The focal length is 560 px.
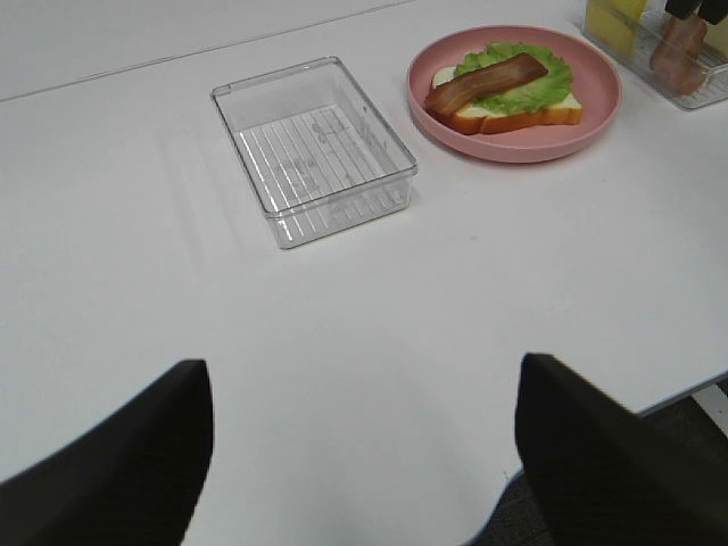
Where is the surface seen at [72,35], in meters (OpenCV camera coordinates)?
(-0.364, -0.267, 0.712)

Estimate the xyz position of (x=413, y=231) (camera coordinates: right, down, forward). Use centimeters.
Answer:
(4.4, -1.4, 47.9)

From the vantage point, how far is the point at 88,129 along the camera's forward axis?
0.588m

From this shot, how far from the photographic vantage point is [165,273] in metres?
0.460

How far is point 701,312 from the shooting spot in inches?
16.38

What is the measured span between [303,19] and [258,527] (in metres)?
0.596

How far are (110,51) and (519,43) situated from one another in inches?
18.86

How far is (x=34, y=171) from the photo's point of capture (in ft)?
1.794

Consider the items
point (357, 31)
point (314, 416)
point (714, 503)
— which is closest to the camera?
point (714, 503)

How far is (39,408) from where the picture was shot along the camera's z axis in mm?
387

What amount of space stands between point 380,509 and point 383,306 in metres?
0.145

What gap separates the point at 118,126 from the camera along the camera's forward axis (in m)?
0.589

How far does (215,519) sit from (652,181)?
446 millimetres

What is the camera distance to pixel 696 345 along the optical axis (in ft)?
1.309

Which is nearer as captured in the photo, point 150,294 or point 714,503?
point 714,503

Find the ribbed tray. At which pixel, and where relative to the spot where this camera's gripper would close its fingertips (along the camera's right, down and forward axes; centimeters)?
(342, 209), offset (-1.6, -6.3, 34.4)

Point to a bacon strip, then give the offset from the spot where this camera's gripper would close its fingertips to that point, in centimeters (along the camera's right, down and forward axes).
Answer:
[487,79], offset (12.4, -19.9, 43.7)

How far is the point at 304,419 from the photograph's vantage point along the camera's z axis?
0.374 m

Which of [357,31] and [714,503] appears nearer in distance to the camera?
[714,503]
